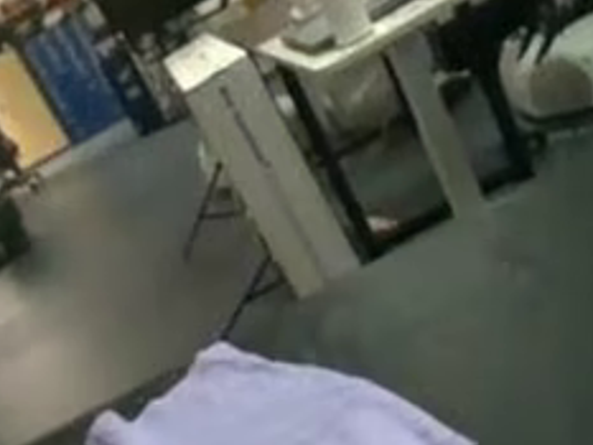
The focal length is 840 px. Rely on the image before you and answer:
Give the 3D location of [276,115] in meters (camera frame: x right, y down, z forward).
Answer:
(-0.034, -0.161, 1.314)

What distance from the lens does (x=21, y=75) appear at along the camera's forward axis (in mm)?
6098

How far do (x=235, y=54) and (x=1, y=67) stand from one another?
205.54 inches

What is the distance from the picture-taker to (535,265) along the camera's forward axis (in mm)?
537

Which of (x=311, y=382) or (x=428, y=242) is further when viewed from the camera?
(x=428, y=242)

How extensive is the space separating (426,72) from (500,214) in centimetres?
91.9

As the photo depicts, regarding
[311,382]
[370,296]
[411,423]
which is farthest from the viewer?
[370,296]

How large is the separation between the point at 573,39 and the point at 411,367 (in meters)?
2.420

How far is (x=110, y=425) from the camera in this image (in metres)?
0.567

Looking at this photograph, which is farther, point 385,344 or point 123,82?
point 123,82

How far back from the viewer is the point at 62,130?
6.251m

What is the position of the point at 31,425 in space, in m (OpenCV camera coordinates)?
(-0.936, 0.716, 2.841)

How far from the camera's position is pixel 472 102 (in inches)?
130.59

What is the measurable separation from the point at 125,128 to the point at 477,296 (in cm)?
607.6

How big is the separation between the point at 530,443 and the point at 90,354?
2930mm

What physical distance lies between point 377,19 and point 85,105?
5.146 meters

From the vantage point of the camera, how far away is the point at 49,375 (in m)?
3.155

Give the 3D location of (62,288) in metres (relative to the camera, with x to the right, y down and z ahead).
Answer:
(-1.156, 0.327, 4.043)

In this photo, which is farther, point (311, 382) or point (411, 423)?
point (311, 382)

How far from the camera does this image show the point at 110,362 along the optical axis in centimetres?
298.4

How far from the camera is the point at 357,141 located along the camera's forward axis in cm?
367.0

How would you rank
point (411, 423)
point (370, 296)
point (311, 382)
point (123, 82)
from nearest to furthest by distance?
point (411, 423) < point (311, 382) < point (370, 296) < point (123, 82)

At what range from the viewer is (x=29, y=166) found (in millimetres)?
6224
